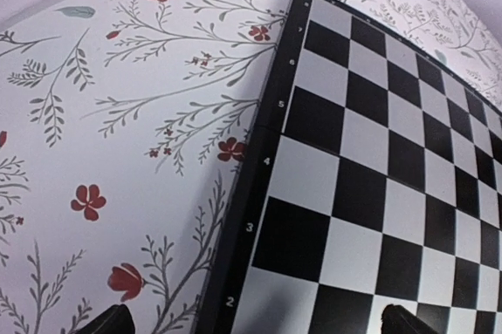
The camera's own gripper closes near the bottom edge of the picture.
fingertips—the board at pixel (381,196) distance?
Answer:
approx. 9.4 cm
How do I reposition the tool tip sideways and up or down so it's aimed at the floral cloth at pixel (119,96)?
Answer:
left: 7.2 cm, then up: 6.4 cm
What's the distance from my viewpoint to the floral cloth at pixel (119,96)?
Answer:
approx. 14.1 cm
